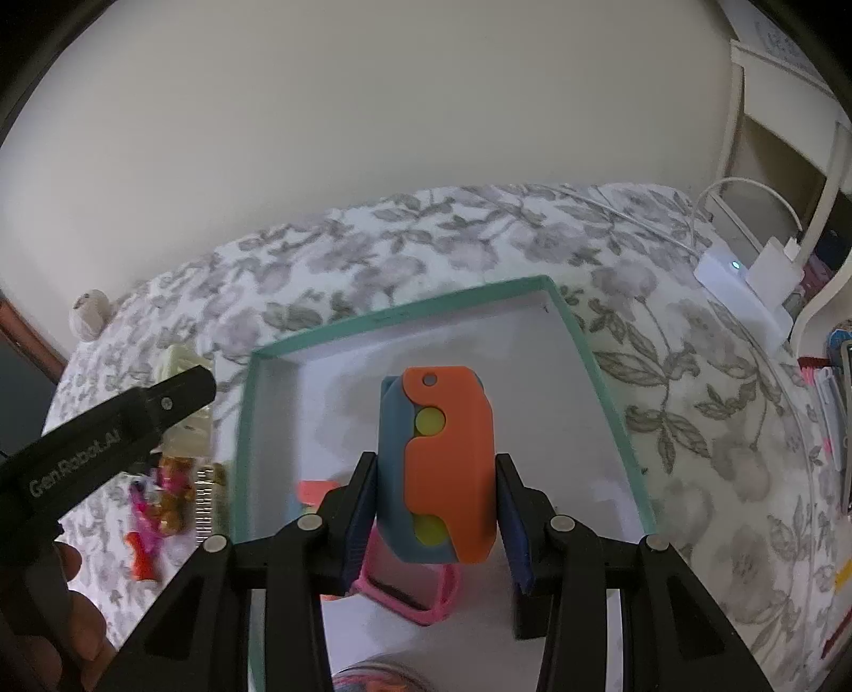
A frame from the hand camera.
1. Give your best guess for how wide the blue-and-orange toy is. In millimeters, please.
39
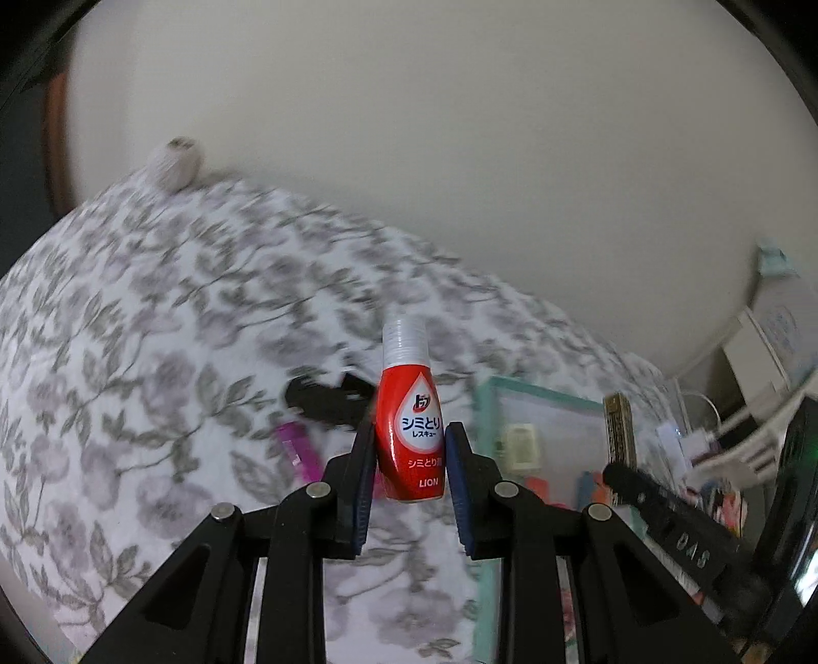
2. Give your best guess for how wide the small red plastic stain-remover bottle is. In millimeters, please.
24
